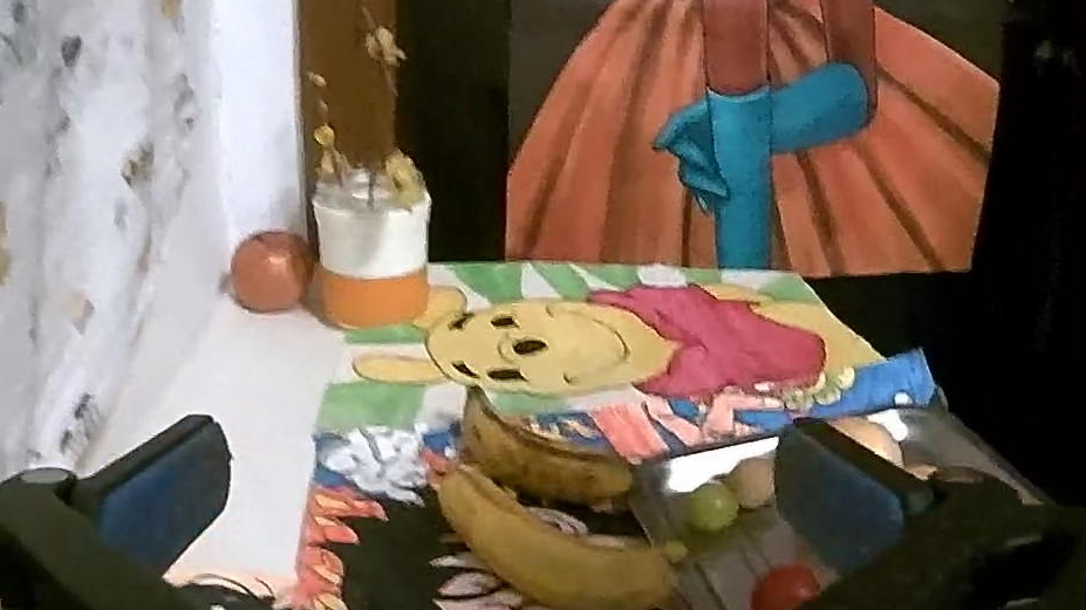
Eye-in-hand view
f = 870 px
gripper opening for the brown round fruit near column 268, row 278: 2.4 inches
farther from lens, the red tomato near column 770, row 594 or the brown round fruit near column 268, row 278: the brown round fruit
